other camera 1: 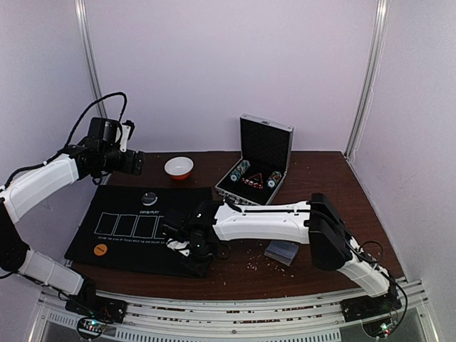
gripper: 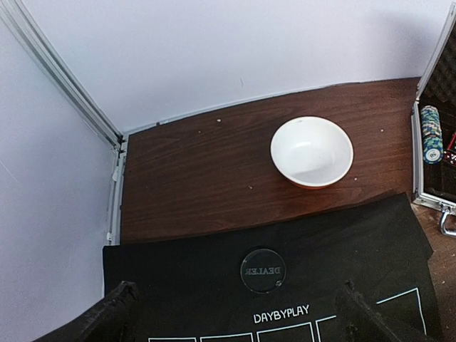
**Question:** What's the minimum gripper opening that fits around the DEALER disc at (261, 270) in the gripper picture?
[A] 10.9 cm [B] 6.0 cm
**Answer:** [B] 6.0 cm

